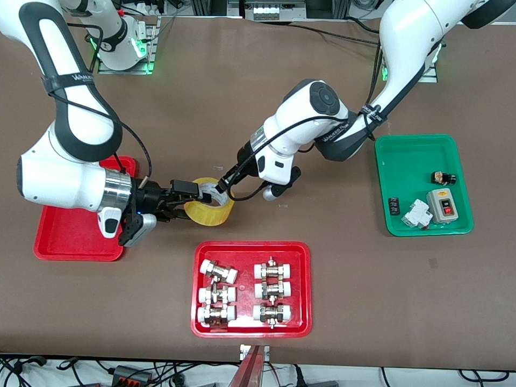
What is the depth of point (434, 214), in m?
1.058
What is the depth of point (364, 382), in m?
0.948
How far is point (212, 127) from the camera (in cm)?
119.8
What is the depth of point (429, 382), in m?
0.950
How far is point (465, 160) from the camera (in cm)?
114.5
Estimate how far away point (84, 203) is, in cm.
64.4
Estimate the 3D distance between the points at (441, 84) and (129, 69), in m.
1.124
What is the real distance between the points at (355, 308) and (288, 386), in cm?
27.9
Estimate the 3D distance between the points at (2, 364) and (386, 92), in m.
1.194
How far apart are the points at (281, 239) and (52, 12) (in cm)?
77.3
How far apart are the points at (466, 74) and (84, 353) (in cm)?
153.0
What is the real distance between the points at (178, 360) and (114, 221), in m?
0.493
